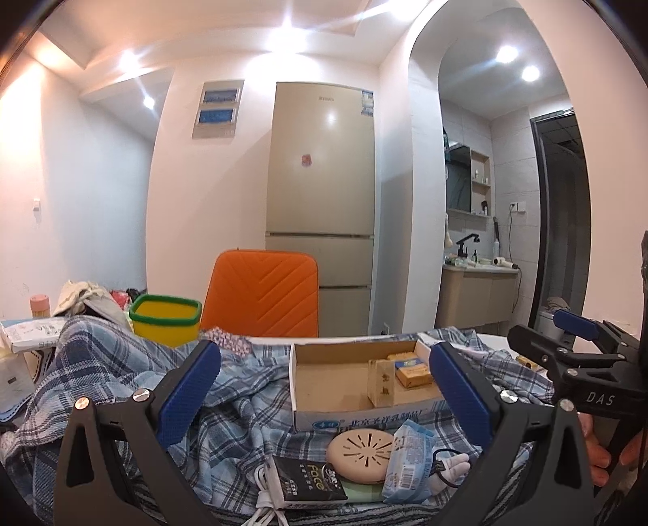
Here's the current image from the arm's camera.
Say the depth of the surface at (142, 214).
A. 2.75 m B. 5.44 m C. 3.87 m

A. 2.75 m

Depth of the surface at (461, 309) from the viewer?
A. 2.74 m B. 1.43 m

B. 1.43 m

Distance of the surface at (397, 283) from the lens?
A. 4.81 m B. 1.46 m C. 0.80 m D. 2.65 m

B. 1.46 m

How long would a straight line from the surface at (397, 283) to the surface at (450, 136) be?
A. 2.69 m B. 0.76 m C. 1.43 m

C. 1.43 m

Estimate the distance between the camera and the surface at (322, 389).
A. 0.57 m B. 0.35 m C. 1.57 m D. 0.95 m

B. 0.35 m

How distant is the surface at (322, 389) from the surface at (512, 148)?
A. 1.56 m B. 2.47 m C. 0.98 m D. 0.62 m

B. 2.47 m

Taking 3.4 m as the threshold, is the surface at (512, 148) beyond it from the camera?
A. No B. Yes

A. No

